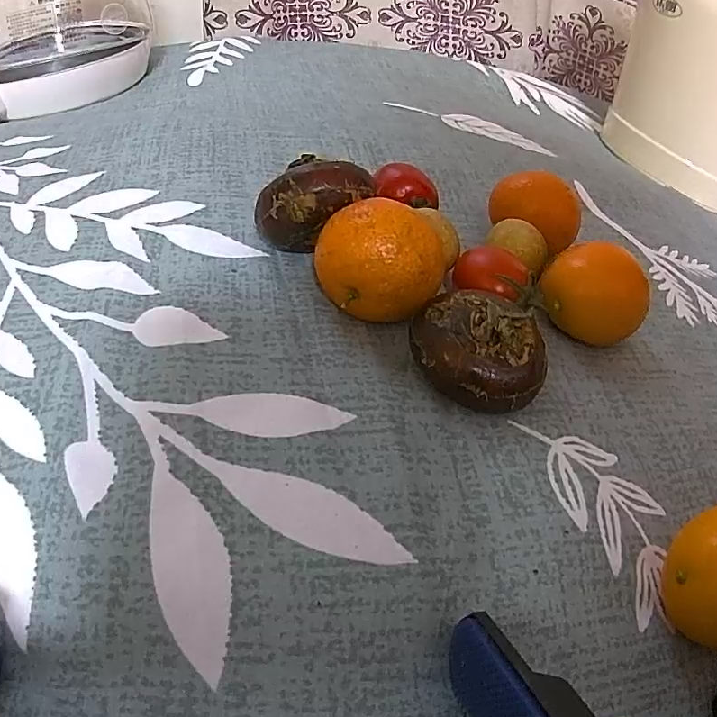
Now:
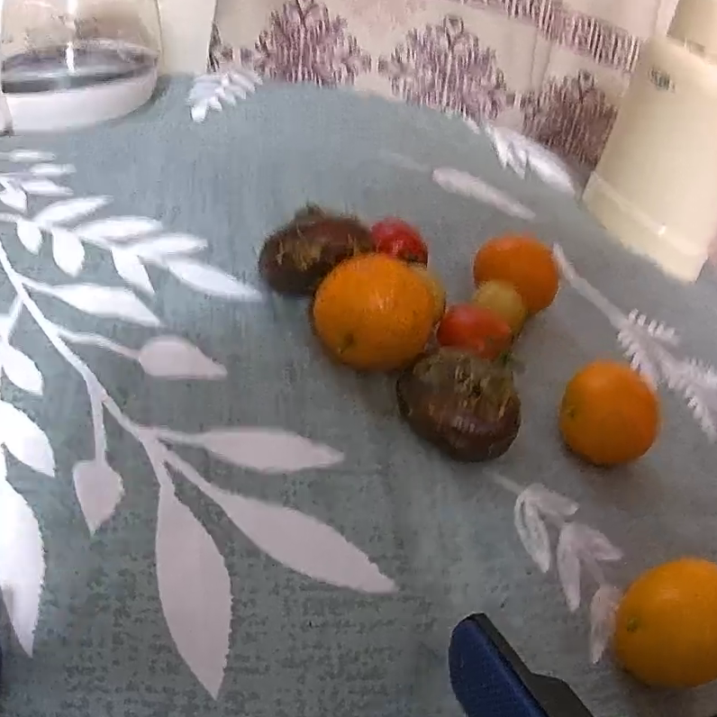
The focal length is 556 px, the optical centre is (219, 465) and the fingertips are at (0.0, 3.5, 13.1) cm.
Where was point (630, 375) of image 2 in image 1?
[665, 311]
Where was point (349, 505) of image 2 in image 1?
[361, 470]
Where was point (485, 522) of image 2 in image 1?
[515, 479]
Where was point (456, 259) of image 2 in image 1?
[470, 203]
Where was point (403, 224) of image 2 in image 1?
[410, 169]
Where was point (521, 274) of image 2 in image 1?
[538, 210]
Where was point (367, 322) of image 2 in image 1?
[370, 272]
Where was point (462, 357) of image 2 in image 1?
[478, 300]
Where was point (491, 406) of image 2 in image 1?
[513, 352]
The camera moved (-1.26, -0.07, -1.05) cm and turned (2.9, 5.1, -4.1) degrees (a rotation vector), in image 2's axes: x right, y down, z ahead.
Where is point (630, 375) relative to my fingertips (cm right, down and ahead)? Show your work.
In image 1: (665, 311)
Lens distortion: too large to triangulate
Estimated depth ≈ 15.3 cm
Right of the camera ≈ 14.3 cm
Down from the camera ≈ -3.2 cm
Offset = (right, down, depth) - fingertips = (14.3, -3.2, 15.3) - (0.0, 3.5, 13.1) = (14.3, -6.7, 2.2) cm
Between the fingers? no
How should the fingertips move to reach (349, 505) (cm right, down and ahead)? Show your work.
In image 1: (361, 470)
Lens distortion: small
Corrected for the turn = (361, 470) rotated by (-2.9, -5.1, 4.1) degrees = (308, 506)
Disparity in x = 308 - 349 = -41 px
Pixels from centre = 308 - 219 = 89 px
Depth = (focal length × move right - pixels from centre × move ahead) / disparity = (556 × (-1.26) - 89 × (-1.05)) / (-41) = (-700.56 - (-93.45)) / (-41) = -607.11 / (-41) = 14.8 cm
Right of the camera = (x - centre x) × depth / focal length = (349 - 219) × 14.8 / 556 = 3.5 cm
Down from the camera = (y - centre y) × depth / focal length = (505 - 465) × 14.8 / 556 = 1.1 cm
Offset = (right, down, depth) - fingertips = (3.5, 1.1, 14.8) - (0.0, 3.5, 13.1) = (3.5, -2.4, 1.7) cm
Between the fingers? no
